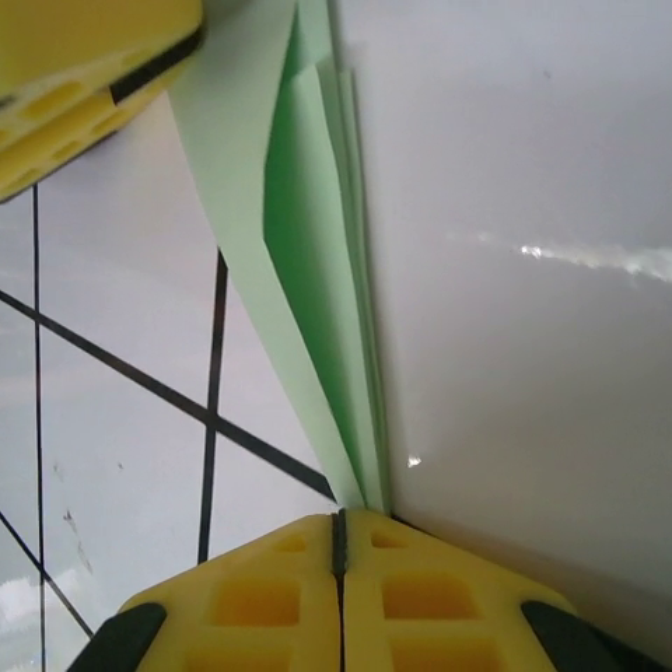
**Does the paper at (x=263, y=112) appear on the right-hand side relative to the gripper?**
no

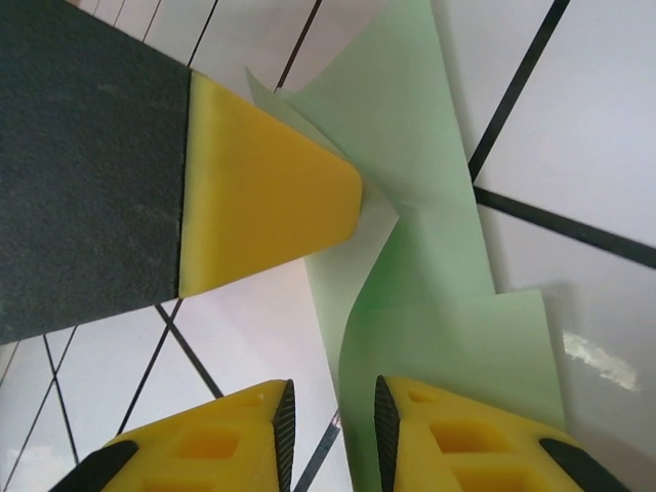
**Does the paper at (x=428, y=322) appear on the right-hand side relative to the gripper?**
yes

